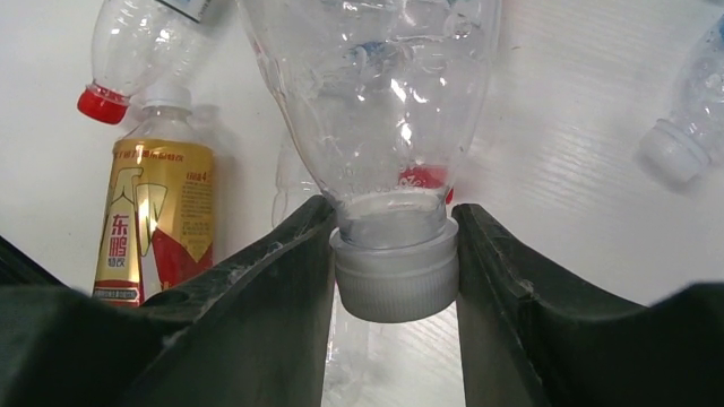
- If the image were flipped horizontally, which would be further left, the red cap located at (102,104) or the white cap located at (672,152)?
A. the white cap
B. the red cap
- A
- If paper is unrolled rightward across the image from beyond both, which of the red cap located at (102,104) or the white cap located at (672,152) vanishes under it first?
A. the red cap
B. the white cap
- A
